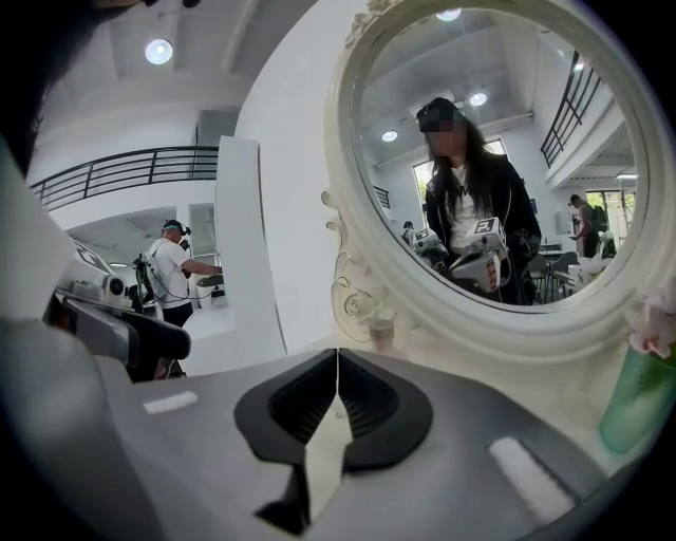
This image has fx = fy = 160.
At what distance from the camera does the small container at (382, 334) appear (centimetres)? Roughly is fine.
The camera is 16cm from the small container at (382, 334).

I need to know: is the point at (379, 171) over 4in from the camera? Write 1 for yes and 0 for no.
1

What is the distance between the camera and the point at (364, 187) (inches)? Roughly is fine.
Depth: 10in.

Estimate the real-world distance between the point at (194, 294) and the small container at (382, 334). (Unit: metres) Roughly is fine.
2.35m or so.

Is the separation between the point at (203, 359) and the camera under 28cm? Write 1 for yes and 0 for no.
0

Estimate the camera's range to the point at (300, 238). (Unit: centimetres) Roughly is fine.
I'd say 52cm.

